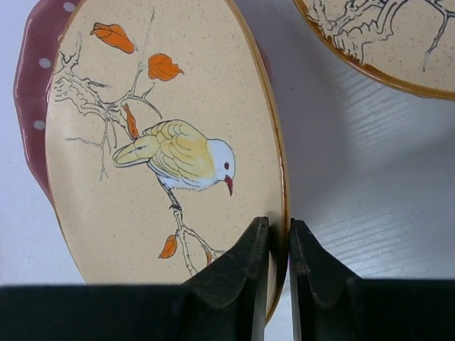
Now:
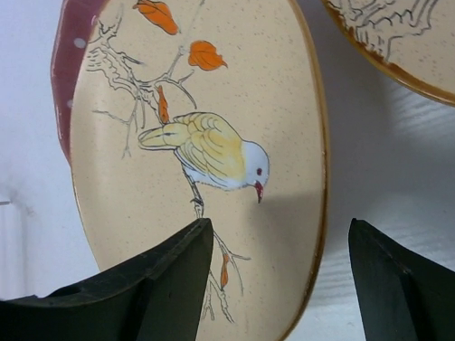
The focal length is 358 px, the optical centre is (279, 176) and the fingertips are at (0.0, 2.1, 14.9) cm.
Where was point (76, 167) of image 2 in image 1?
[56, 196]
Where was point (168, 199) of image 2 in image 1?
[148, 211]
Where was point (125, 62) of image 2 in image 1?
[90, 87]
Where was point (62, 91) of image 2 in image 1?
[28, 113]
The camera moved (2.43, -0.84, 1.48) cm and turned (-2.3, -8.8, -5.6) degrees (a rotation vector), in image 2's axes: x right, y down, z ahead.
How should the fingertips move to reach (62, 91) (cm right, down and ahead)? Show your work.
Match in image 1: (28, 113)
Lens distortion: small
With the camera's turn undone = (28, 113) rotated by (2.3, 8.8, 5.6) degrees = (108, 84)
Parallax in x = 108 - 62 = 46 px
Pixels from centre = 108 - 279 = -171 px
Depth = (focal length · move right - pixels from centre · move ahead) / parallax = (358 · 2.43 - (-171) · 1.48) / 46 = (869.94 - (-253.08)) / 46 = 1123.02 / 46 = 24.4 cm
Right of the camera ≈ -15.0 cm
Down from the camera ≈ -5.9 cm
From the fingertips = (right, down, depth) - fingertips = (-15.0, -5.9, 24.4) - (0.0, 2.1, 14.9) = (-15.0, -8.0, 9.5) cm
If I closed now, would that point be between the fingertips? no
